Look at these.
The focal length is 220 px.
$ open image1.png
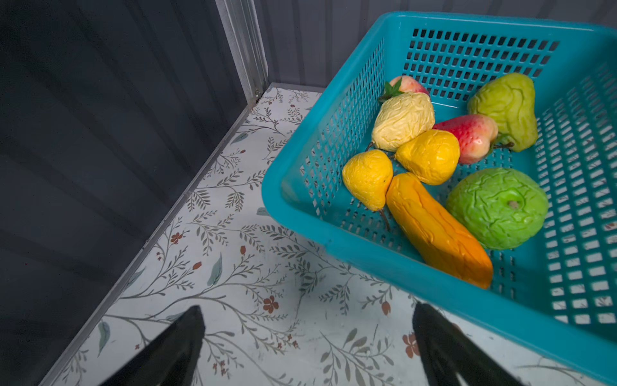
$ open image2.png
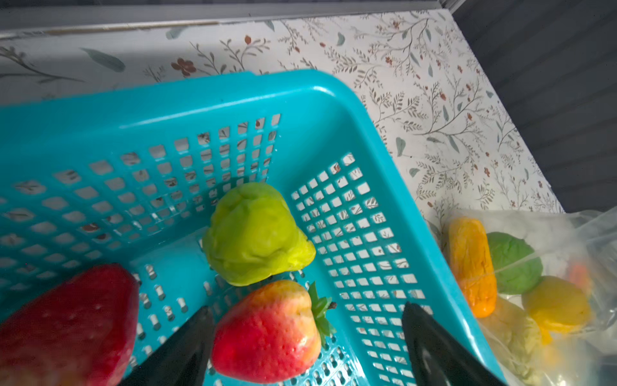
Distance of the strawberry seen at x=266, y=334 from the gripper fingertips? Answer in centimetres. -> around 5.8 cm
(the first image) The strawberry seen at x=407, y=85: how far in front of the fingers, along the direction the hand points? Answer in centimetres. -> around 26.7 cm
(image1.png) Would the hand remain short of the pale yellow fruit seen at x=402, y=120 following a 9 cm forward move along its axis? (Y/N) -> Y
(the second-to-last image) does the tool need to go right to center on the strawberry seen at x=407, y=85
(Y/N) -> Y
